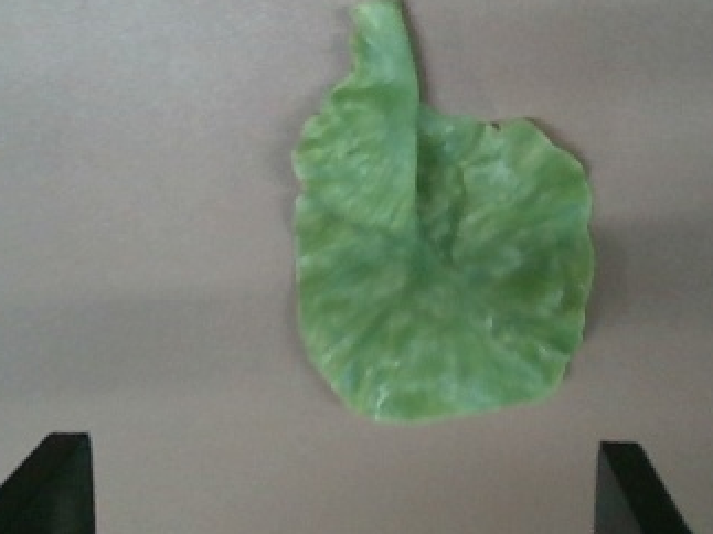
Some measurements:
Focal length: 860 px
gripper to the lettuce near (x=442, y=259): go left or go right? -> Right, that's it.
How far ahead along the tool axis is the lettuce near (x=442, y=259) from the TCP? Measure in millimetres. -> About 136 mm along the axis.
